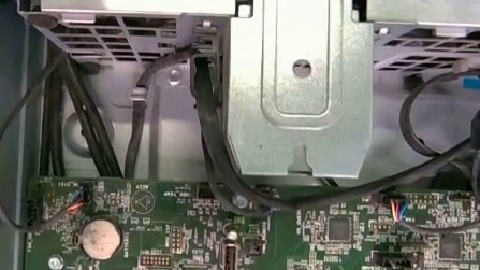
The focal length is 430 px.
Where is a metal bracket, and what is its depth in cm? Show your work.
Location: (300, 87)
Opposite edges: (230, 45), (372, 48)
Span in pixels = √((372 - 230)² + (48 - 45)²) = 142 px
Actual span ≈ 4.7 cm
Distance = focal length · actual span / span in pixels = 430 · 4.7 / 142 = 14.2 cm
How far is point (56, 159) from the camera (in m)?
0.235
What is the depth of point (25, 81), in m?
0.216
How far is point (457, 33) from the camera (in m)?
0.148
